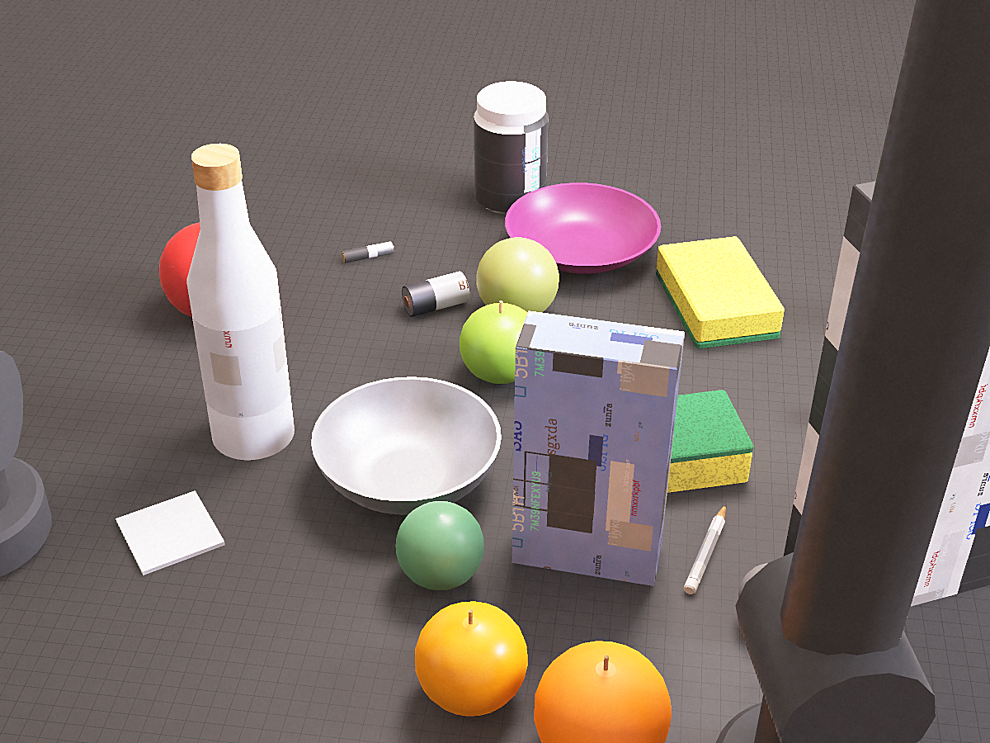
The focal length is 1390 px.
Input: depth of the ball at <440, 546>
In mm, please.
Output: about 860 mm
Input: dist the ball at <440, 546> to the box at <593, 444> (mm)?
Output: about 116 mm
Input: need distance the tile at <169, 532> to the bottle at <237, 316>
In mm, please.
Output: about 153 mm
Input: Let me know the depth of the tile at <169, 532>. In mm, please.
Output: about 932 mm
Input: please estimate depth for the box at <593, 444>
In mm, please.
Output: about 837 mm
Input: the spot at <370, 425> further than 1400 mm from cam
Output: no
